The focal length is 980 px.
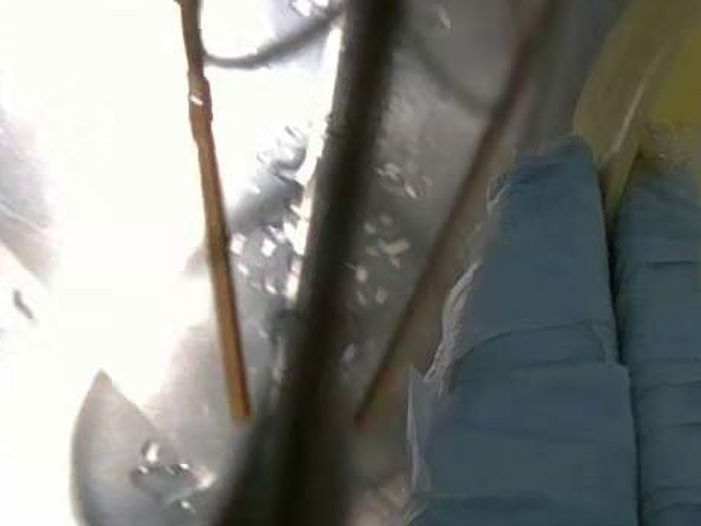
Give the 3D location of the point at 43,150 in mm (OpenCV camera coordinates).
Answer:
(-110, -41, 376)

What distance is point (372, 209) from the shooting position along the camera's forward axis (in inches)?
15.10

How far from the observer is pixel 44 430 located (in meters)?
0.41

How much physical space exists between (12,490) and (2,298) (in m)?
0.08

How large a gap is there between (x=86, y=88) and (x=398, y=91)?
11.2 cm

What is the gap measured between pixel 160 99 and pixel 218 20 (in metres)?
0.04

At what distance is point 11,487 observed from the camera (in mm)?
415

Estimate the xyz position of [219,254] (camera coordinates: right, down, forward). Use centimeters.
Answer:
(-4.8, -0.3, 38.8)

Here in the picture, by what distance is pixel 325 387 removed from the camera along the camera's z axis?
0.40 metres

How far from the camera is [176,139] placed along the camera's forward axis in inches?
14.76

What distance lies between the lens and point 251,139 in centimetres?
37.4

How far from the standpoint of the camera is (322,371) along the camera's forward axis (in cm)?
40.1

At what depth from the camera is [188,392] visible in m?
0.41

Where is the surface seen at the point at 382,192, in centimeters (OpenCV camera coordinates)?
(1.4, -2.7, 38.3)

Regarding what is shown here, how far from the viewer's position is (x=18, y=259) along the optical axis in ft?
1.28

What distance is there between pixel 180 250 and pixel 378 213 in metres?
0.08
